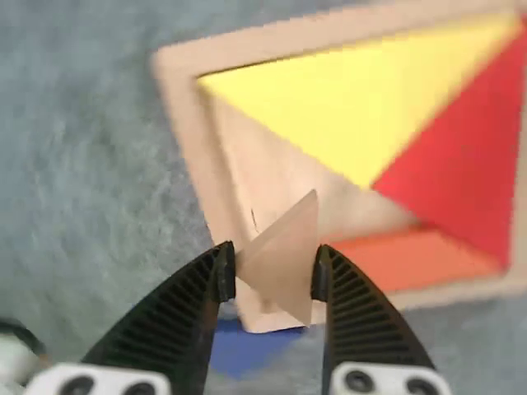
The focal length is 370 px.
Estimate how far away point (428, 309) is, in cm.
18.3
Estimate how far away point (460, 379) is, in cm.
20.6
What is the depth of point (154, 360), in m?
0.080
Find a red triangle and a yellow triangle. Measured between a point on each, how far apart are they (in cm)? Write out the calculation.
Red triangle: at (453, 177), depth ~ 13.8 cm
Yellow triangle: at (352, 103), depth ~ 12.8 cm
Difference in the image plane ~ 4.7 cm
Depth difference = 13.8 - 12.8 = 1.0 cm
Distance = sqrt(difference in the image plane**2 + depth difference**2) = sqrt(4.7**2 + 1.0**2) = 4.8 cm
